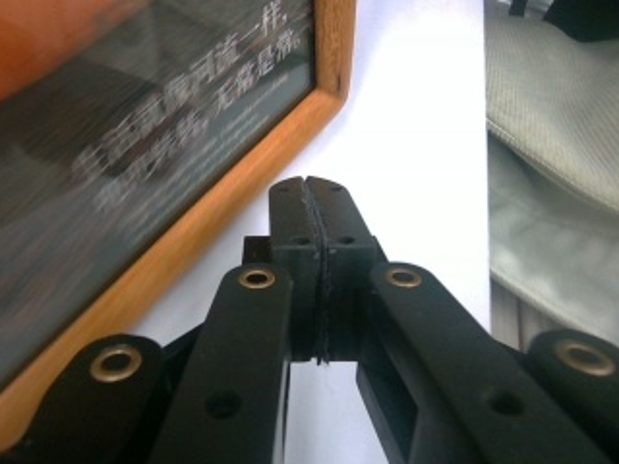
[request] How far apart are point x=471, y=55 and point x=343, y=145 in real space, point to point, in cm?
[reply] 7.2 cm
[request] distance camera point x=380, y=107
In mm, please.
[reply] 151 mm
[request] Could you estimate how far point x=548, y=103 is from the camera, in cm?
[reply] 19.2 cm
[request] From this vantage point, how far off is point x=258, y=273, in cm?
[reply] 7.5 cm
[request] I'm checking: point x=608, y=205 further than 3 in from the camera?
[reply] Yes
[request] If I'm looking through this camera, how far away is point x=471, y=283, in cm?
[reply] 14.2 cm
